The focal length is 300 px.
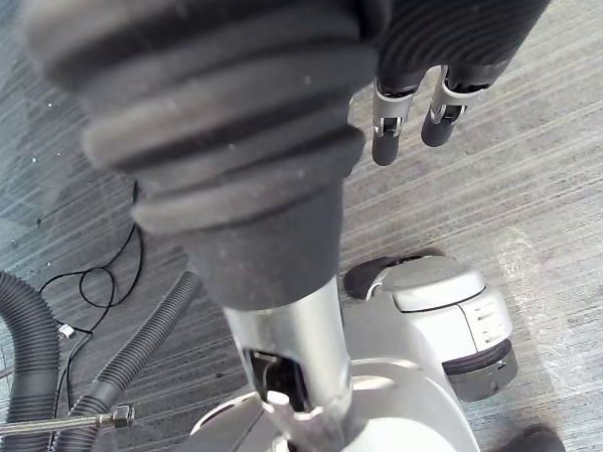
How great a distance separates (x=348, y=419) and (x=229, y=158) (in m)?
0.086

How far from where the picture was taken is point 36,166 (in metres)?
0.834

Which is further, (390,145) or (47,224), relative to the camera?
(47,224)

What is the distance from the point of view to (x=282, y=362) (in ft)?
0.212

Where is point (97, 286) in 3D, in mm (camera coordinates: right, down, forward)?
(-505, 150, 743)

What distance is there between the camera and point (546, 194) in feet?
1.696

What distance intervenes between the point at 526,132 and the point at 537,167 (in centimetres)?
6.4

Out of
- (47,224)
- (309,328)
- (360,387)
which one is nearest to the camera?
(309,328)

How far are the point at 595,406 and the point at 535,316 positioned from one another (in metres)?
0.166

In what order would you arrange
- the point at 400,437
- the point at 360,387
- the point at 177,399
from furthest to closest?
the point at 177,399 → the point at 360,387 → the point at 400,437

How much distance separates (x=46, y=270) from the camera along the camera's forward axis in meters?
0.788

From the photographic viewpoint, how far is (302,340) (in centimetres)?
6.3

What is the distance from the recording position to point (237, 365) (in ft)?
2.067

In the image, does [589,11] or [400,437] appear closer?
[400,437]

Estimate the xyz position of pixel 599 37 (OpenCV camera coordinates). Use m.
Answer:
(0.508, -0.321, 0.516)

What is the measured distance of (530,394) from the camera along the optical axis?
1.644 ft

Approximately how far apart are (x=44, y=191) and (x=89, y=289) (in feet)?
1.020

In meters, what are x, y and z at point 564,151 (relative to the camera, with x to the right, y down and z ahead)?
(0.439, -0.124, 0.516)

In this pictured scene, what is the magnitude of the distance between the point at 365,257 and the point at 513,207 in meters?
0.262

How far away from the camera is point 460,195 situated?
54.7 centimetres

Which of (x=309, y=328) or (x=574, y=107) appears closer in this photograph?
(x=309, y=328)

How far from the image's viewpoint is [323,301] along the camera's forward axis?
0.061 metres

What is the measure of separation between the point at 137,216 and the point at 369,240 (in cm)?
55.2
